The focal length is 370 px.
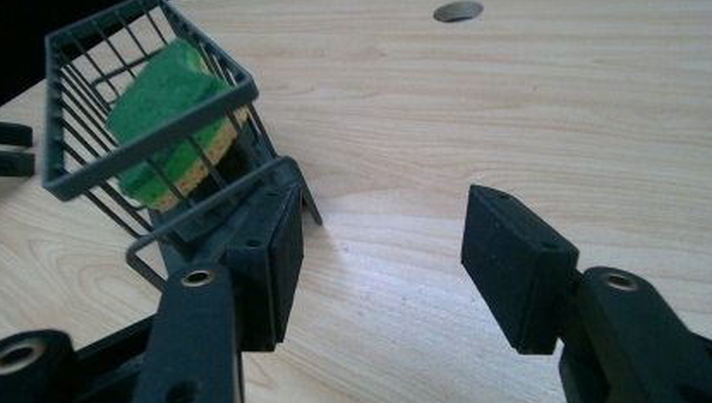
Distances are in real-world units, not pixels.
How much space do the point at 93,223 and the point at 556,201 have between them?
327mm

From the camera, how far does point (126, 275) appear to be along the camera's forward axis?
0.802ft

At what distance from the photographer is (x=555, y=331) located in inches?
3.02

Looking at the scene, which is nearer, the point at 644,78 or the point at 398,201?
the point at 398,201

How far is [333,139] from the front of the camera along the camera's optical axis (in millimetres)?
290

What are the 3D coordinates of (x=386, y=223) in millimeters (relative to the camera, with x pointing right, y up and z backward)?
(18, -13, -225)

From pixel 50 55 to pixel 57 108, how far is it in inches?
3.63

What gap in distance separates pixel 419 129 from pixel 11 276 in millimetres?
317

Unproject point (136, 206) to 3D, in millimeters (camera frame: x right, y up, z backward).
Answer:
(-168, -4, -283)

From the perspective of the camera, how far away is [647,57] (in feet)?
0.89

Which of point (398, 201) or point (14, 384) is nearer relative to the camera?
point (14, 384)

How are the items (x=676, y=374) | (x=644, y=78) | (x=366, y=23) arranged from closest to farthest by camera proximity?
(x=676, y=374), (x=644, y=78), (x=366, y=23)

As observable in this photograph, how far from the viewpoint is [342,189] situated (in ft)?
0.83

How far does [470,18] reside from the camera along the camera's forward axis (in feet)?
1.26

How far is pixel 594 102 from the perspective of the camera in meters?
0.25

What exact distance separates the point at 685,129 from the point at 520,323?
0.744 ft

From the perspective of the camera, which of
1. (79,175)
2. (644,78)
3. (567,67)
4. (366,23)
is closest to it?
(79,175)

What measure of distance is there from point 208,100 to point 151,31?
0.53 m

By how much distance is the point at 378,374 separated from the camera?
0.17m

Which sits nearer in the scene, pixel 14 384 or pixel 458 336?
pixel 14 384

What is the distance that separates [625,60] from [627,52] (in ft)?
0.04

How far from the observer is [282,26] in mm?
463

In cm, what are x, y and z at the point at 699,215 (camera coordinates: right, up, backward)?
(17.1, -0.7, -18.6)
